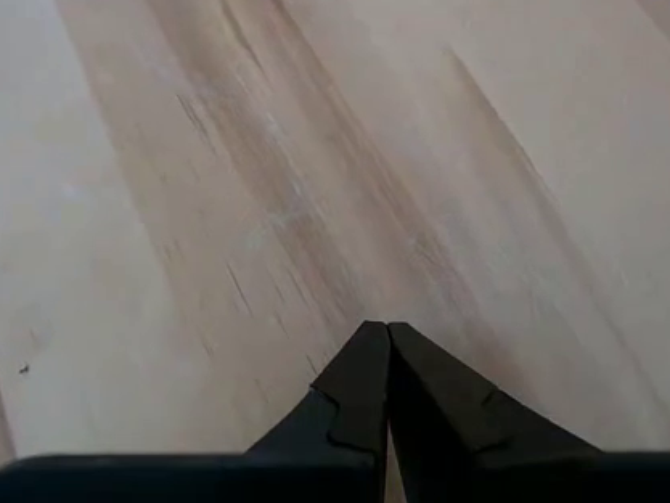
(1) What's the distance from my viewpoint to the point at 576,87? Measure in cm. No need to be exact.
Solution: 12
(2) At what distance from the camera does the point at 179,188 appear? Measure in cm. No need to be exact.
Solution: 13
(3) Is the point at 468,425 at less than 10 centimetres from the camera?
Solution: Yes
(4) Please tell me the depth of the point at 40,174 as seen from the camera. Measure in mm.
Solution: 133
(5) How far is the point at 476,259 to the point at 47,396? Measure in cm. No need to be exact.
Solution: 10
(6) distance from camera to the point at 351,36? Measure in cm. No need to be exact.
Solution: 13
